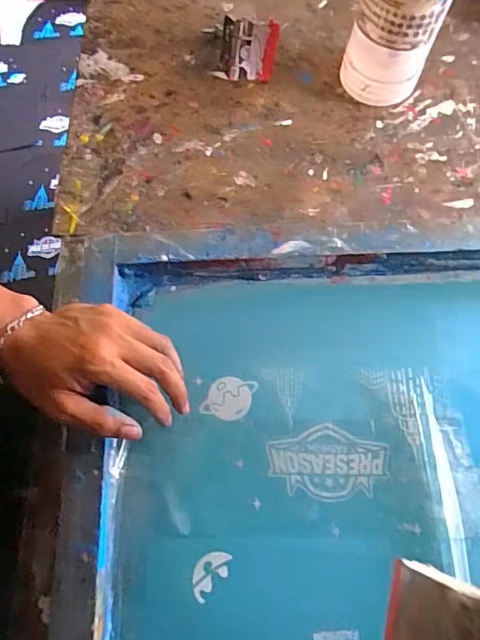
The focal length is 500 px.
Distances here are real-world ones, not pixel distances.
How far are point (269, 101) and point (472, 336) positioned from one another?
320 mm

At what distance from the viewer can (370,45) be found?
489 mm

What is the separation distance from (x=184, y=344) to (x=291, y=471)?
0.134 meters

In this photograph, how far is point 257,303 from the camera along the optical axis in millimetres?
456

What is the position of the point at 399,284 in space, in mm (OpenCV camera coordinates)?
(145, -34, 471)

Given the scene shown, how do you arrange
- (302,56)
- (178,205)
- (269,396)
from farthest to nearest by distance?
(302,56) → (178,205) → (269,396)

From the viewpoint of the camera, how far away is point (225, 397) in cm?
42.9

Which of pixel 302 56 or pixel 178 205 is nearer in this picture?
pixel 178 205

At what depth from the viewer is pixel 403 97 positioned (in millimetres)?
536

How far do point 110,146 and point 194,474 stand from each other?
1.126 feet

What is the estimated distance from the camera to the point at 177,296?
18.07 inches

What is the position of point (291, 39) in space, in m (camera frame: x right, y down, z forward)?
(0.062, -0.340, 0.581)

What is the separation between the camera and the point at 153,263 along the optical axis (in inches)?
17.06

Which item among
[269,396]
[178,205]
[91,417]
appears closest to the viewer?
[91,417]

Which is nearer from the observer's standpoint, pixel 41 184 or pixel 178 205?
pixel 178 205

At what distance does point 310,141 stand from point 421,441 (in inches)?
12.32

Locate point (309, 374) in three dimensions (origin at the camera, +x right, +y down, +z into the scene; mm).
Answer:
(57, 44, 439)

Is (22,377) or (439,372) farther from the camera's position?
(439,372)

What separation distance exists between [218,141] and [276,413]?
0.291 meters

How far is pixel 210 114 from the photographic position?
1.766 feet

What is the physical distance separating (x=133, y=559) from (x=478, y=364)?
318 millimetres

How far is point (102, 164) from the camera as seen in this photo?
512 mm

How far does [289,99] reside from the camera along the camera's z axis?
1.788ft
